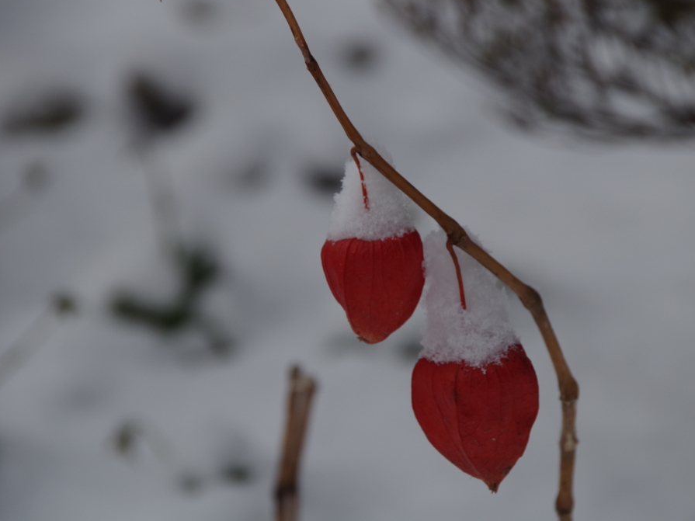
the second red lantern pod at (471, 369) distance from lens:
28 centimetres
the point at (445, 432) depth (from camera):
29 centimetres
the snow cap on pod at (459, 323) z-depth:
29 centimetres
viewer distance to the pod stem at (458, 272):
28 centimetres
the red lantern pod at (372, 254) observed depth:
28 centimetres
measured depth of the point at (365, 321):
28 centimetres
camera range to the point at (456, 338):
29 centimetres
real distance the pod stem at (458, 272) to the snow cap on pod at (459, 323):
2 centimetres
